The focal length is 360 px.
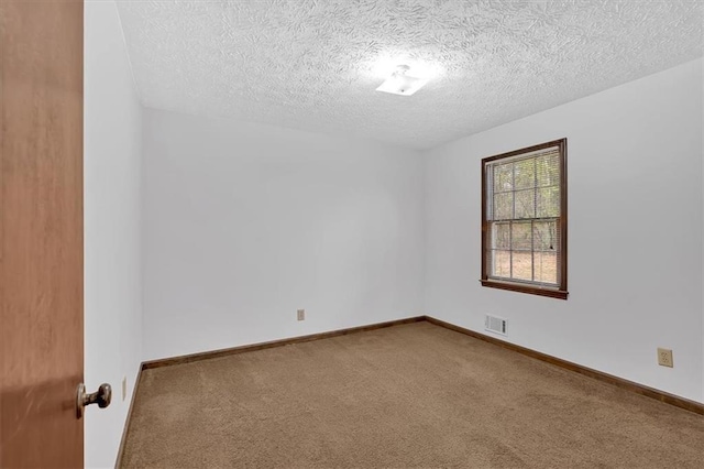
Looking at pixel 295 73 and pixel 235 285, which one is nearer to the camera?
pixel 295 73

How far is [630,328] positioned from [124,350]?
3.70 meters

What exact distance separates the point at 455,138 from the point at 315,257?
7.55 feet

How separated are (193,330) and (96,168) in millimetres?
2483

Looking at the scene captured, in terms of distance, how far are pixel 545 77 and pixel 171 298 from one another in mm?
3767

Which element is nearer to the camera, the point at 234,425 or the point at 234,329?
the point at 234,425

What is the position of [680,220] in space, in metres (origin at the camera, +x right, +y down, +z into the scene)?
(2.38, -0.10, 2.61)

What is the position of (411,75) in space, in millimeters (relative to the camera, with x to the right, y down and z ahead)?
(446, -1182, 2682)

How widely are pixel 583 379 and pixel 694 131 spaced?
2.08 m

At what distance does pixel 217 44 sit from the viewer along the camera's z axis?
2.29 meters

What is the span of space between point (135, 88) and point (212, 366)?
2502 mm

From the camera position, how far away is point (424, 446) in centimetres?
212

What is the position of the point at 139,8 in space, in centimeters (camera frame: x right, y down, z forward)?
(-114, -121, 193)

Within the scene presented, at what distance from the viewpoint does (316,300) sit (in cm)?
424

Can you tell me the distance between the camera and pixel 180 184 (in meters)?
3.49

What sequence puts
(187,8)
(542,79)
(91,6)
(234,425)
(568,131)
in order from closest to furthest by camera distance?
(91,6) < (187,8) < (234,425) < (542,79) < (568,131)

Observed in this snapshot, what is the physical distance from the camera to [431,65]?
2566 mm

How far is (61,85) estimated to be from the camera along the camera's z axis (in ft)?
2.18

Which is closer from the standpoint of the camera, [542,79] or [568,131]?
[542,79]

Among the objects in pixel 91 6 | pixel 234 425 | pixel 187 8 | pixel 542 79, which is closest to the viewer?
pixel 91 6

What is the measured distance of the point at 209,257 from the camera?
3.62 metres

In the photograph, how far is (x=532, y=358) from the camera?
3.59m

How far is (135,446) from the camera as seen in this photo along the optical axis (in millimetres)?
2115
